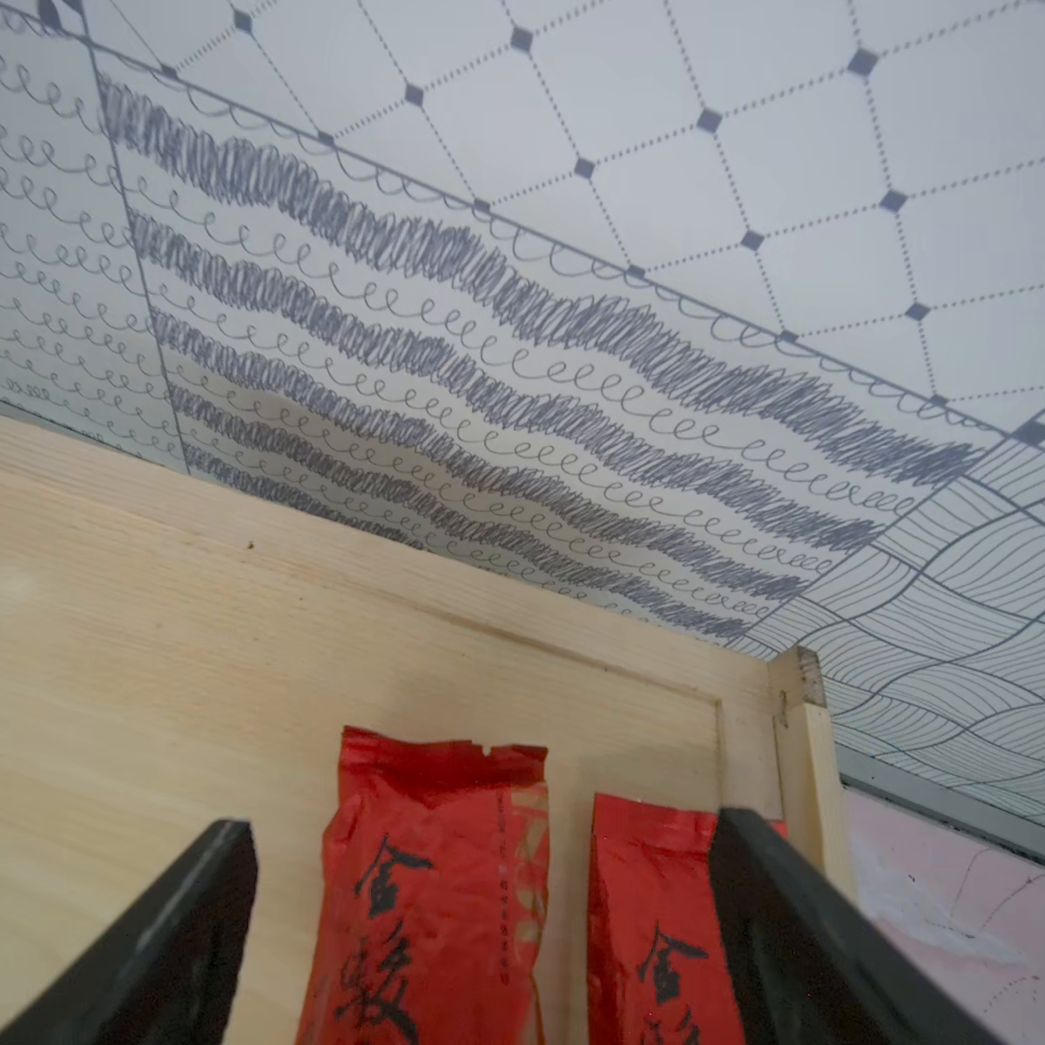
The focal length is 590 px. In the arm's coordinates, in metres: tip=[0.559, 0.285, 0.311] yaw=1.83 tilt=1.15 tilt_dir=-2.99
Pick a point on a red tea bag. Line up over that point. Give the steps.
Red tea bag: pixel (436, 839)
Where the gripper would land: (433, 886)
Offset right in the picture ≈ 0.000 m
Offset up in the picture ≈ 0.009 m
Picture right, in the arm's axes = (cos(yaw), sin(yaw)) = (cos(1.83), sin(1.83)) = (-0.256, 0.967)
Picture up, in the arm's axes = (-sin(yaw), cos(yaw)) = (-0.967, -0.256)
Move = offset right × picture right + offset up × picture up = 0.000 × (-0.256, 0.967) + 0.009 × (-0.967, -0.256) = (-0.009, -0.002) m
New position = tip + move = (0.559, 0.285) + (-0.009, -0.002) = (0.550, 0.283) m
Length of the move = √((-0.009)² + (-0.002)²) = 0.009 m
Lined up to begin with (within 0.02 m)? 0.009 < 0.02, so yes
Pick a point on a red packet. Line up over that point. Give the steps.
Red packet: pixel (657, 981)
Where the gripper would land: (433, 886)
Offset right in the picture ≈ 0.054 m
Offset up in the picture ≈ -0.014 m
Picture right, in the arm's axes = (cos(yaw), sin(yaw)) = (cos(1.83), sin(1.83)) = (-0.256, 0.967)
Picture up, in the arm's axes = (-sin(yaw), cos(yaw)) = (-0.967, -0.256)
Move = offset right × picture right + offset up × picture up = 0.054 × (-0.256, 0.967) + (-0.014) × (-0.967, -0.256) = (0.000, 0.056) m
New position = tip + move = (0.559, 0.285) + (0.000, 0.056) = (0.559, 0.341) m
Length of the move = √(0.000² + 0.056²) = 0.056 m
Lined up to begin with (within 0.02 m)? 0.056 ≥ 0.02, so no
